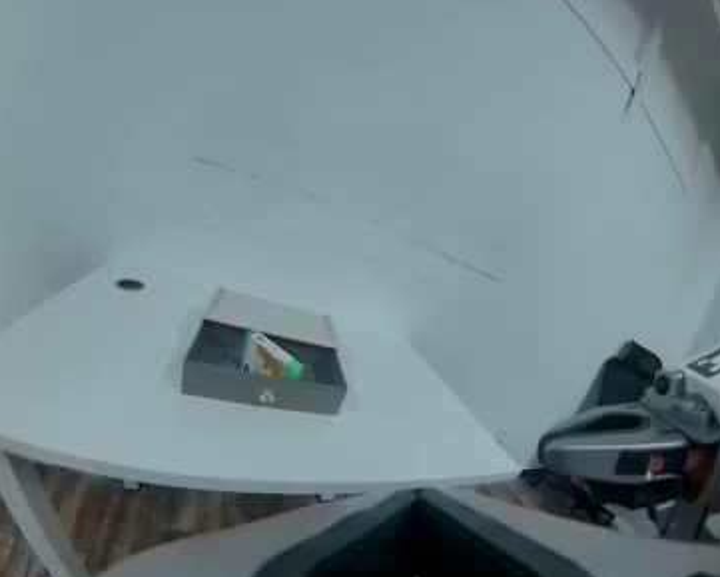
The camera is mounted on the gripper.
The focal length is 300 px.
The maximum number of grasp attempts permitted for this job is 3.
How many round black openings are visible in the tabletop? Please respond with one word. One
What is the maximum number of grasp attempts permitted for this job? The maximum number of grasp attempts permitted is 3.
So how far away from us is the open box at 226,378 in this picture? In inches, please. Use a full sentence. The open box at 226,378 appears at a camera distance of 14.6 inches.
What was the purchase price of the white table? The price of the table cannot be determined from the photo.
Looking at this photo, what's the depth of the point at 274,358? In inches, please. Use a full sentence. The scene depth at the point at 274,358 is 16.6 inches.
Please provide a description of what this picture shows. The picture shows a white table against a pale wall, with an open grey container holding a white, green and orange package, and part of a mechanical device visible at the right.
